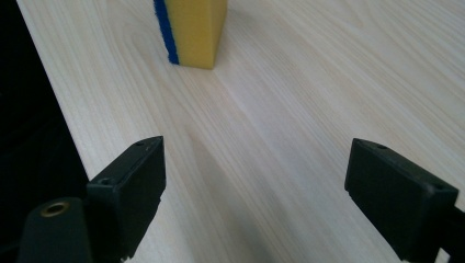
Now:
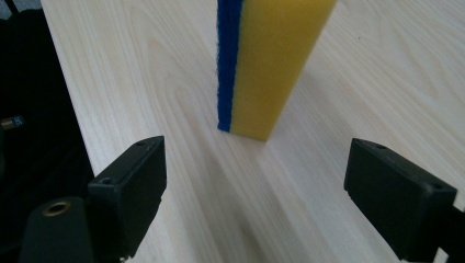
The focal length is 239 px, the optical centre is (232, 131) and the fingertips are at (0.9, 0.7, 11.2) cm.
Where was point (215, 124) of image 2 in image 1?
[167, 59]
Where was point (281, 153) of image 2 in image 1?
[228, 82]
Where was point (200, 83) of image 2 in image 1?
[153, 29]
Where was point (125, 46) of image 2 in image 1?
[85, 4]
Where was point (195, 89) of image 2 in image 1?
[150, 33]
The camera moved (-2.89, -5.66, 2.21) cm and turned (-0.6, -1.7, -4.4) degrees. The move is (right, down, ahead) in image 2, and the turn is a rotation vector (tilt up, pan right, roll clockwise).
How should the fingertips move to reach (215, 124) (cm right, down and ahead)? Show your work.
Match in image 1: (167, 59)
Lens distortion: small
With the camera's turn undone = (167, 59) rotated by (0.6, 1.7, 4.4) degrees = (180, 52)
Parallax in y = 52 - 124 = -72 px
Pixels from centre = 52 - 131 = -79 px
Depth = (focal length * move down - pixels from centre * move ahead) / parallax = (239 * (-5.66) - (-79) * 2.21) / (-72) = (-1352.74 - (-174.59)) / (-72) = -1178.15 / (-72) = 16.4 cm
Right of the camera = (x - centre x) * depth / focal length = (215 - 232) * 16.4 / 239 = -1.2 cm
Down from the camera = (y - centre y) * depth / focal length = (124 - 131) * 16.4 / 239 = -0.5 cm
Offset = (right, down, depth) - fingertips = (-1.2, -0.5, 16.4) - (0.9, 0.7, 11.2) = (-2.1, -1.2, 5.2) cm
Would the fingertips close on that exact spot? no
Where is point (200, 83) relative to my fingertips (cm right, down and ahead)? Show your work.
Match in image 1: (153, 29)
Lens distortion: small
With the camera's turn undone = (153, 29) rotated by (0.6, 1.7, 4.4) degrees = (169, 21)
Parallax in y = 21 - 83 = -62 px
Pixels from centre = 21 - 131 = -110 px
Depth = (focal length * move down - pixels from centre * move ahead) / parallax = (239 * (-5.66) - (-110) * 2.21) / (-62) = (-1352.74 - (-243.1)) / (-62) = -1109.64 / (-62) = 17.9 cm
Right of the camera = (x - centre x) * depth / focal length = (200 - 232) * 17.9 / 239 = -2.4 cm
Down from the camera = (y - centre y) * depth / focal length = (83 - 131) * 17.9 / 239 = -3.6 cm
Offset = (right, down, depth) - fingertips = (-2.4, -3.6, 17.9) - (0.9, 0.7, 11.2) = (-3.3, -4.3, 6.7) cm
Would the fingertips close on that exact spot? no
